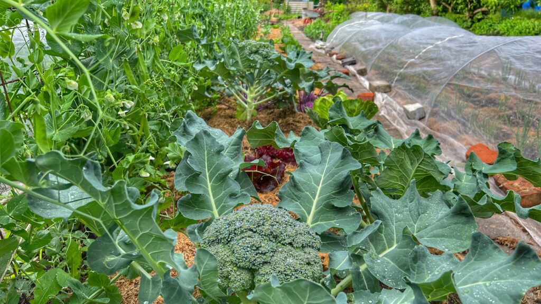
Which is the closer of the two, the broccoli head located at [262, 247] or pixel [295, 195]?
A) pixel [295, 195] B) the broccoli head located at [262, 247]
B)
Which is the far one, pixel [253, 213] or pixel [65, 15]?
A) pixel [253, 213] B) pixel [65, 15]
A)
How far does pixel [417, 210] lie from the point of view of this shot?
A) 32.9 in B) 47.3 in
A)
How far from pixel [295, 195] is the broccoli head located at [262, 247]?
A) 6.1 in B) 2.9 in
A)
